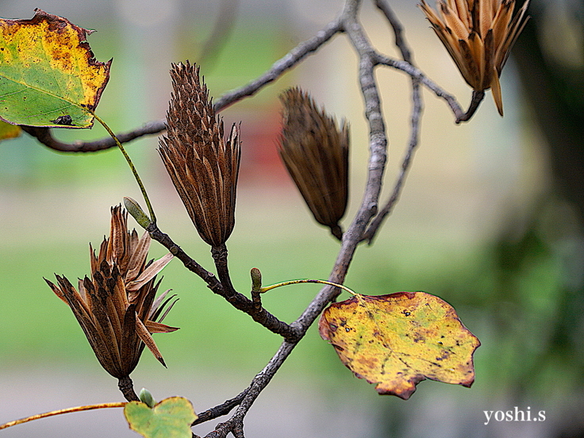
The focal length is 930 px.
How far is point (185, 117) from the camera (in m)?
0.298
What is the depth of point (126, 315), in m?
0.314
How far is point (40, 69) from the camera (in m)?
0.320
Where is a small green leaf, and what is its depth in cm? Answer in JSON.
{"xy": [23, 71], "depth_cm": 31.9}
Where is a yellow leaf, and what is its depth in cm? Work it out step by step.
Location: (401, 341)
Edge pixels: (319, 323), (472, 354)
Apparent span = √((472 - 319)² + (354 - 323)²) = 156 px
Physical span ≈ 5.1 cm
Distance = focal length · physical span / apparent span = 930 · 5.1 / 156 = 30.4 cm
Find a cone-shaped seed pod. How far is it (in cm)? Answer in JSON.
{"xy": [477, 17], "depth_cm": 33.7}
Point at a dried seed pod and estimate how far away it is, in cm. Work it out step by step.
Location: (201, 155)
Edge pixels: (181, 63), (220, 245)
Apparent span = √((220 - 181)² + (245 - 63)²) = 186 px
Physical span ≈ 6.1 cm
Distance = focal length · physical span / apparent span = 930 · 6.1 / 186 = 30.5 cm
